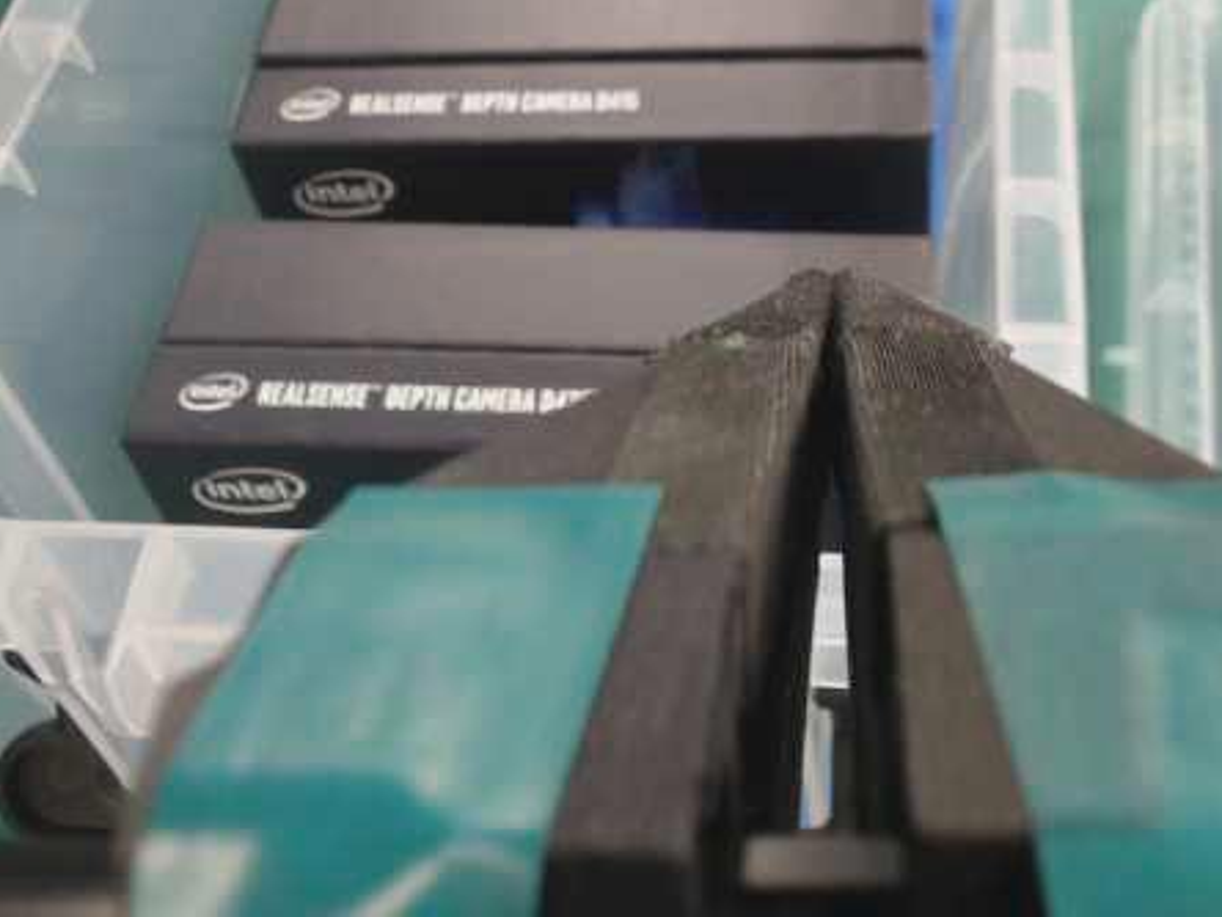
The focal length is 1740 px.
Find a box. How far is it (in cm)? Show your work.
Location: (727, 92)
Edges: (246, 93), (928, 93)
Size in the image = 928 - 246 = 682 px
Actual size ≈ 14.2 cm
Distance = focal length * actual size / size in the image = 1740 * 14.2 / 682 = 36.2 cm
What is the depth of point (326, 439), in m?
0.307
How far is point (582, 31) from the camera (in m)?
0.374
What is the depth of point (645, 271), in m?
0.331
